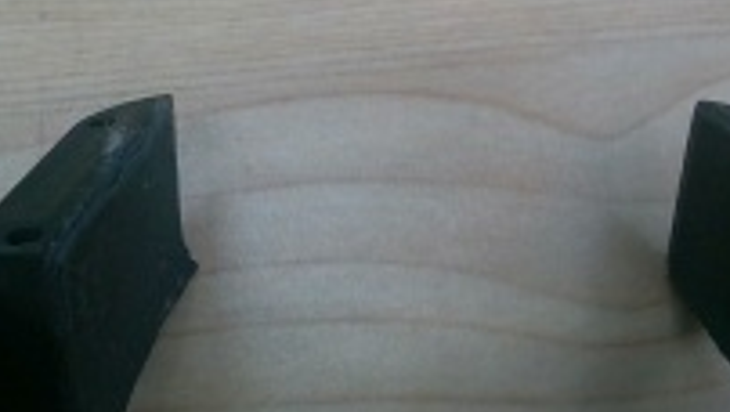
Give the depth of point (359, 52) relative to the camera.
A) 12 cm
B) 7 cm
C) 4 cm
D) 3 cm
A
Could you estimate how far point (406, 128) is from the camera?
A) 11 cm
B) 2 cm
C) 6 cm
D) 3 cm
A
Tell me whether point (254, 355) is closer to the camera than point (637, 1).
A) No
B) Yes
B
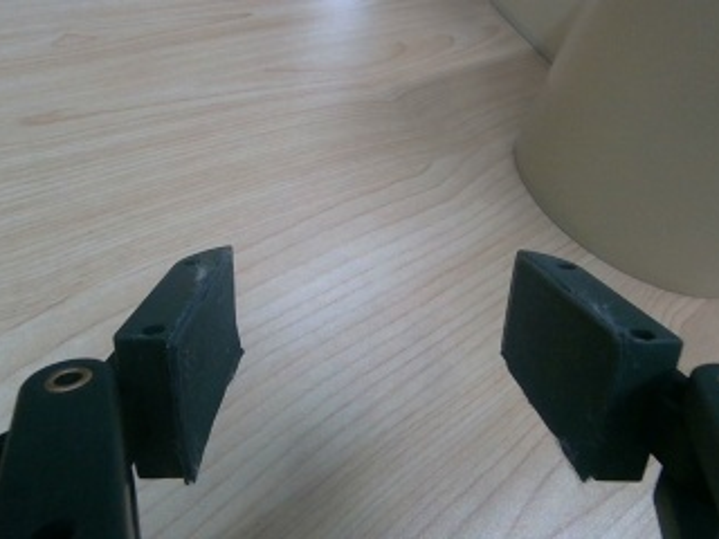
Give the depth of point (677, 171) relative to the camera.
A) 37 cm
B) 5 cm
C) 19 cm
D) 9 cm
C
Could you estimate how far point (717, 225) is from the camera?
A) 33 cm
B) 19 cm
B
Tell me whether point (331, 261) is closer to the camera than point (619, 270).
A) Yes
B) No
A
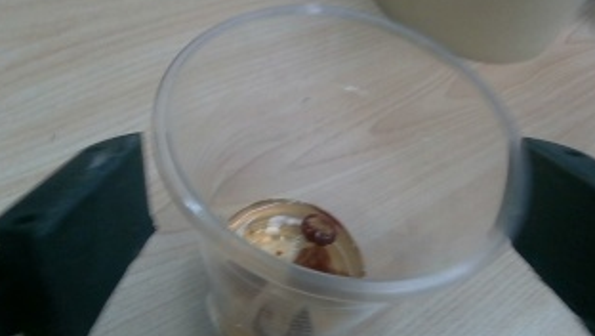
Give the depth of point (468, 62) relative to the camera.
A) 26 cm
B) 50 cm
A
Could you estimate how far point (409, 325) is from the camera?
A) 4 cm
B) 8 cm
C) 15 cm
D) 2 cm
C
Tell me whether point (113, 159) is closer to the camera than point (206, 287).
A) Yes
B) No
A
